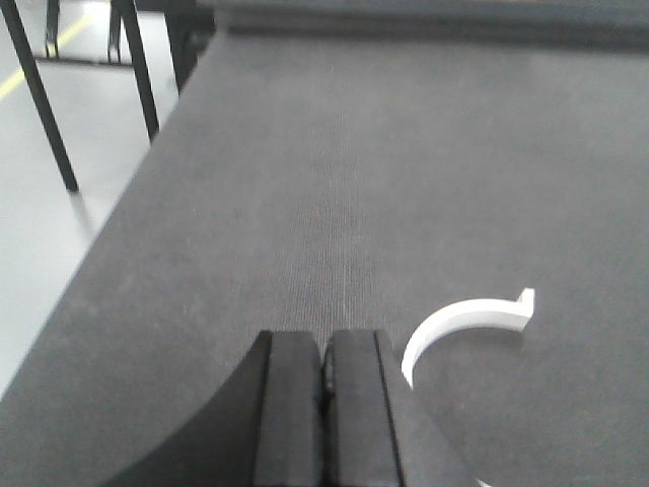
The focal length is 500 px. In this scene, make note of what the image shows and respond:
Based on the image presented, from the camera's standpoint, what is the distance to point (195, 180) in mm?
550

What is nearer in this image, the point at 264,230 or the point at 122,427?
the point at 122,427

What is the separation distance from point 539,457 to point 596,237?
0.251m

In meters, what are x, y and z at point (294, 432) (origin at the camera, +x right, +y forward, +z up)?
(-0.002, 0.079, -0.032)

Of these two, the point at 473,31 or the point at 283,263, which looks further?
the point at 473,31

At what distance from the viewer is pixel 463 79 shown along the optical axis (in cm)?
75.8

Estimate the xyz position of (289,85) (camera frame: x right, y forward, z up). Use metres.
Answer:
(-0.027, 0.732, 0.195)

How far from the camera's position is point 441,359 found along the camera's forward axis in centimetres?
38.1

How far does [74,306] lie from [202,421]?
1.254 ft

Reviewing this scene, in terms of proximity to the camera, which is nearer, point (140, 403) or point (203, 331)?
point (140, 403)

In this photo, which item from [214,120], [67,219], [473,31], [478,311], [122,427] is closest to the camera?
[122,427]

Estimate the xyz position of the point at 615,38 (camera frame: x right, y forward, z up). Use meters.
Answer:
(0.518, 0.864, 0.310)

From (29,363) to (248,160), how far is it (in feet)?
0.982

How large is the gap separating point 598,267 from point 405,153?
0.772 ft

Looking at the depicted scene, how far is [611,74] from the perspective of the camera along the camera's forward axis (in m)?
0.788

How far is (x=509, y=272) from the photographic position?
45.3 centimetres

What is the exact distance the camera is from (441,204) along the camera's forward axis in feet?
1.728

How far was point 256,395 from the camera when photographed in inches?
3.43

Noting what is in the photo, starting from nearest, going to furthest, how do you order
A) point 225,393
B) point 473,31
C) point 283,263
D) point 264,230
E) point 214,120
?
point 225,393 < point 283,263 < point 264,230 < point 214,120 < point 473,31

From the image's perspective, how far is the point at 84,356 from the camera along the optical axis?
38.3 cm

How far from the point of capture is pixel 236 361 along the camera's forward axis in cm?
37.7

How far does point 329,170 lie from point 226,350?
0.253 meters

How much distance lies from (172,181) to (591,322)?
0.417 m
